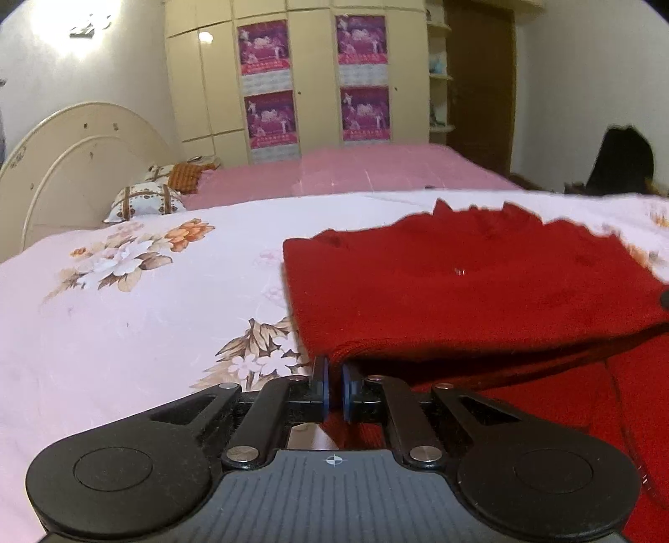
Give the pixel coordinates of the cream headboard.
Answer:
(75, 158)

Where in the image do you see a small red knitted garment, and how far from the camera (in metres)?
(468, 288), 0.197 metres

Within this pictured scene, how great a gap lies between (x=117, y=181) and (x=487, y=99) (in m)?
3.38

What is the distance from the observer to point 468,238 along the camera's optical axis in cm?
29.3

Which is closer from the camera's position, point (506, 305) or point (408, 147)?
point (506, 305)

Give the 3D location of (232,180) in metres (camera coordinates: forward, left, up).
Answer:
(1.697, 0.596, 0.646)

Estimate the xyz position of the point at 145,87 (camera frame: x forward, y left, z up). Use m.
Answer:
(1.551, 1.321, 1.425)

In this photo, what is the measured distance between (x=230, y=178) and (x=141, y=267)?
1.63 meters

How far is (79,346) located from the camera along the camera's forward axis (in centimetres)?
20.8

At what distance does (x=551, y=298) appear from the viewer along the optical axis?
0.19 m

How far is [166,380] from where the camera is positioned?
0.18m

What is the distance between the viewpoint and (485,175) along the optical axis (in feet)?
4.24

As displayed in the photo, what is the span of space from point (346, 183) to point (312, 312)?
43.47 inches

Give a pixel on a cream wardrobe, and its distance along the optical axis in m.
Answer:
(297, 71), 2.001 m

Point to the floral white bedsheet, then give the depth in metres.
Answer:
(138,309), 0.248 metres

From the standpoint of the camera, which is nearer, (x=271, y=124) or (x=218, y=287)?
(x=218, y=287)

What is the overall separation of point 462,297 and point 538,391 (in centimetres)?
7.7

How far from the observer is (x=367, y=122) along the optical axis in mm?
2308

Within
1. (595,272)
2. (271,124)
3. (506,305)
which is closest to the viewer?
(506,305)

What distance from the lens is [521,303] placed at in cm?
17.8

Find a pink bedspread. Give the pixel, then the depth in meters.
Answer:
(376, 171), 1.344 meters

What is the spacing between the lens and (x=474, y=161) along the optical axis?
2987mm
